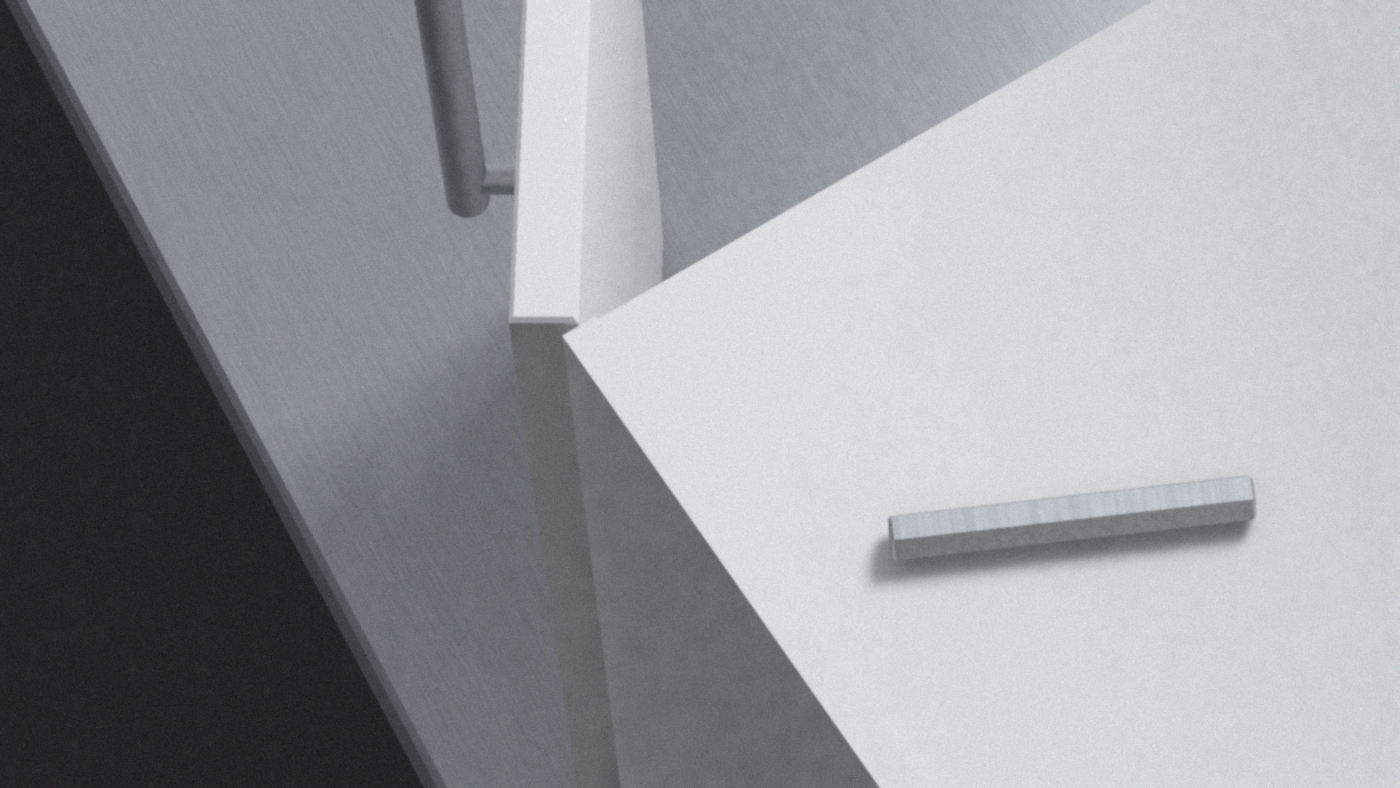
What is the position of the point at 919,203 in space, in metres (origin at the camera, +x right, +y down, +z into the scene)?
(0.044, -0.038, 1.145)

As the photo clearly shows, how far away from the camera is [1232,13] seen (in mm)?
1162

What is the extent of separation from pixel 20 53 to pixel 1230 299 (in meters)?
1.165

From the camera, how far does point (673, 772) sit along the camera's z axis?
1.271 m

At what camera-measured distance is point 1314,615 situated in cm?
110.1

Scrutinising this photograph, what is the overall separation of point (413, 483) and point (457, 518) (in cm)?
1.5

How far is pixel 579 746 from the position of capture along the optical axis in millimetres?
1330

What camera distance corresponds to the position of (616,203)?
1.265 metres

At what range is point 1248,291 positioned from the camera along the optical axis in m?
1.133

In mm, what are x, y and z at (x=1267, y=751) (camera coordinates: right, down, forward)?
(109, 69, 1088)

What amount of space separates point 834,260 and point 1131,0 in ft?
1.246

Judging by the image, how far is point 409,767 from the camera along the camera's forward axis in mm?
2087

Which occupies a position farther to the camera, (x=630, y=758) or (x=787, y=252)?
(x=630, y=758)

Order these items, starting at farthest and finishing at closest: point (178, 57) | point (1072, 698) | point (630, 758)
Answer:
point (178, 57) > point (630, 758) > point (1072, 698)

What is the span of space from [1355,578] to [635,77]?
29.6 cm

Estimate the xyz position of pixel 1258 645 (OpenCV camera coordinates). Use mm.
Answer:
(108, 49, 1098)

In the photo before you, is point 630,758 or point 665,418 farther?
point 630,758

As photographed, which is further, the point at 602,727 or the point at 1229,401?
the point at 602,727

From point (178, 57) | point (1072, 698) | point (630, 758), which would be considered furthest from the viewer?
point (178, 57)

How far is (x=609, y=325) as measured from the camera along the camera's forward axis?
1135 millimetres

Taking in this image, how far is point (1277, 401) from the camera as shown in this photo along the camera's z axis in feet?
3.681

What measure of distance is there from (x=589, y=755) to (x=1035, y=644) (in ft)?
0.833
